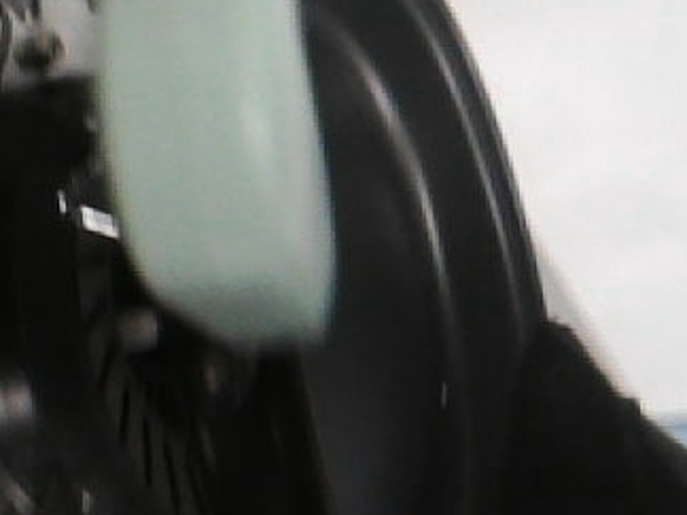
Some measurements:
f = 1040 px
Give the depth of pixel (482, 323) relative to the camera. No need to be exact.
Answer:
About 29 cm from the camera.
Quick sanity check: pixel (253, 329) more than 5.2 cm out from the camera? Return a boolean.
Answer:
true
Compute the depth of pixel (478, 265) in camera coordinates. No need to be exact.
Answer:
Roughly 29 cm from the viewpoint.
Please determine whether pixel (230, 215) is closer to the camera than pixel (488, 34). Return a boolean.
Answer:
true
What distance is pixel (302, 384) from the camera at? No need to be exact.
Answer:
Somewhere near 14 cm.
How far is pixel (293, 238) from me, looking through this camera? No need to be exact.
Answer:
It's about 10 cm away.
